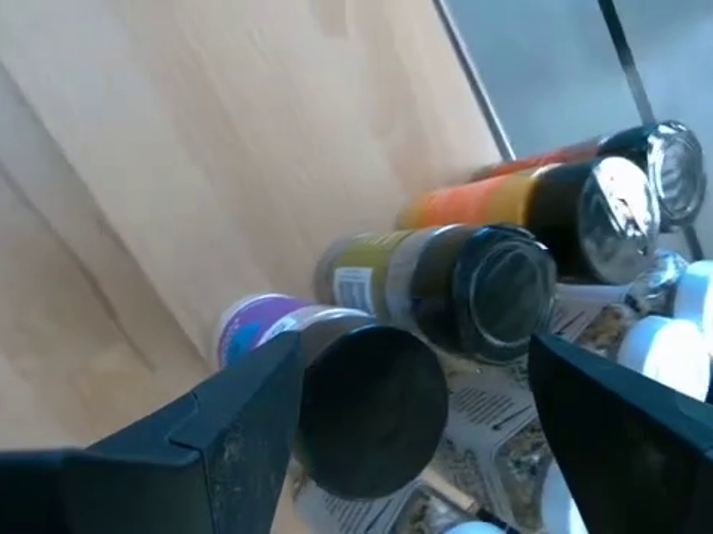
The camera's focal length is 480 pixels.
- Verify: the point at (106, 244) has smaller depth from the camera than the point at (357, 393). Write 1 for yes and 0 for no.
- 0
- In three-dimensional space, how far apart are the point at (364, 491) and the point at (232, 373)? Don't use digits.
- six centimetres
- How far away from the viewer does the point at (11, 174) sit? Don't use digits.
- twenty-one centimetres
